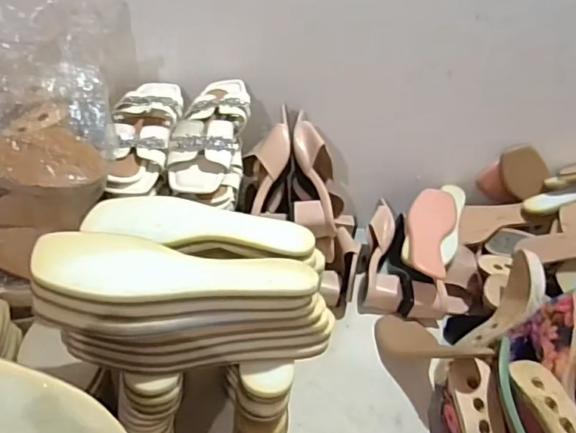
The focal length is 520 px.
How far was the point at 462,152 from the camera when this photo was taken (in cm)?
99.6

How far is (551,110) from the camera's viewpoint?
0.967m

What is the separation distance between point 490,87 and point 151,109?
59.2cm

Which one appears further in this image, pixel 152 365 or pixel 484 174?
pixel 484 174

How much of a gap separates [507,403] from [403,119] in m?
0.522

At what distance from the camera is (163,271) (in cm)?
45.5

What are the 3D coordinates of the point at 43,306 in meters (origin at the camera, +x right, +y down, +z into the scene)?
(-0.199, 0.073, 0.426)

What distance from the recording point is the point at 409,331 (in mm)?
842

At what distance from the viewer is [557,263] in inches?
35.69

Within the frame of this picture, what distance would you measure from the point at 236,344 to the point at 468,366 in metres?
0.371

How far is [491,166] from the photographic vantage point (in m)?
1.005

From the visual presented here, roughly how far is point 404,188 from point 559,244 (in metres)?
0.288

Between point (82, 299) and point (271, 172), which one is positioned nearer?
point (82, 299)

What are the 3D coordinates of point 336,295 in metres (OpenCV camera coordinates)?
(0.080, 0.129, 0.855)

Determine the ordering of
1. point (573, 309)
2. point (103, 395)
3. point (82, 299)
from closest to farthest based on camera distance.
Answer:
point (82, 299)
point (103, 395)
point (573, 309)

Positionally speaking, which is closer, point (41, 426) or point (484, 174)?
point (41, 426)

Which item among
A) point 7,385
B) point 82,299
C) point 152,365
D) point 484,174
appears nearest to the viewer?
point 7,385

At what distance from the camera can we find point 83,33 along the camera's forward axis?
642mm

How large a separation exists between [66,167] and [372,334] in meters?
0.515

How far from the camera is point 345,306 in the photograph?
2.827 ft

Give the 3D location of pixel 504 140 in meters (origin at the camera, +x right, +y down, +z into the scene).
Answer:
(0.406, -0.142, 0.981)

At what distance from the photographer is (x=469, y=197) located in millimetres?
1054

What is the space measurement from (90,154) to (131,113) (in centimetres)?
17.4
